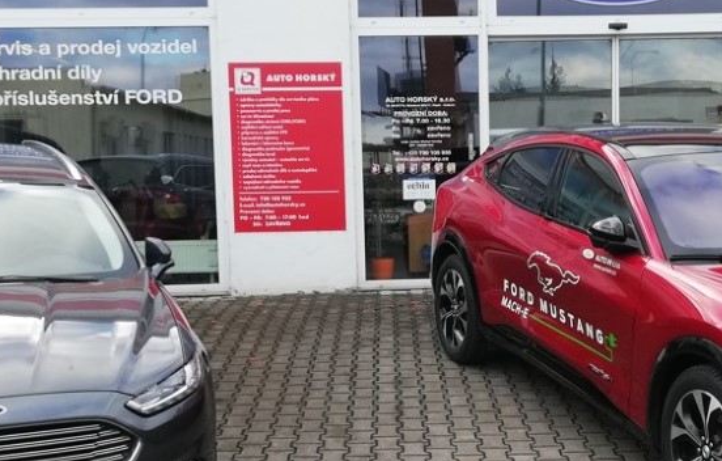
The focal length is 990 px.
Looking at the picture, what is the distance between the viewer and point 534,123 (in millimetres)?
9229

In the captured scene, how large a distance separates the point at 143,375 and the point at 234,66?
556cm

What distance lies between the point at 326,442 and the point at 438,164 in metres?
4.35

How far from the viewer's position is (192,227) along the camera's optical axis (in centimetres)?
927

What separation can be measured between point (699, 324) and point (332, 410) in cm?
263

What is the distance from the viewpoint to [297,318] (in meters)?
8.29

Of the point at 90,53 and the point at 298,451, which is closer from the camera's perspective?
the point at 298,451

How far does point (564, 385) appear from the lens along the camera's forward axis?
5.22 metres

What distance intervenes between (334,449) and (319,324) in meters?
2.89

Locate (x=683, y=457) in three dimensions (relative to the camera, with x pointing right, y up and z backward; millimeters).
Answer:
(1372, -966, -4112)

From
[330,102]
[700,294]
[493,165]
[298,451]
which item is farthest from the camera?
[330,102]

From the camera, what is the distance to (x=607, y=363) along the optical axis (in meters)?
4.63

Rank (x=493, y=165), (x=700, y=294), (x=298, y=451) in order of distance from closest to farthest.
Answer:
(x=700, y=294), (x=298, y=451), (x=493, y=165)

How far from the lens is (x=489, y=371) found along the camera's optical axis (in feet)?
21.5

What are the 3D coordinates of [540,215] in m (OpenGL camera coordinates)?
(1.03, 0.09, -5.55)

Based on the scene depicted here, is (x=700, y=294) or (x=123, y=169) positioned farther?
(x=123, y=169)

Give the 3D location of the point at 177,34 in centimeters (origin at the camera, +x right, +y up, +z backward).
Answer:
(-166, 179, -916)

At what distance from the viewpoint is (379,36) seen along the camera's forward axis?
9.13 meters

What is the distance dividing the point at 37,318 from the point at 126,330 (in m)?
0.36

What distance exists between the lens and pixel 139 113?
922 centimetres

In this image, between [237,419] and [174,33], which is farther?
[174,33]

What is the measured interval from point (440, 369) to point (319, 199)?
113 inches

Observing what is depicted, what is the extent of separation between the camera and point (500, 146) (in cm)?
651
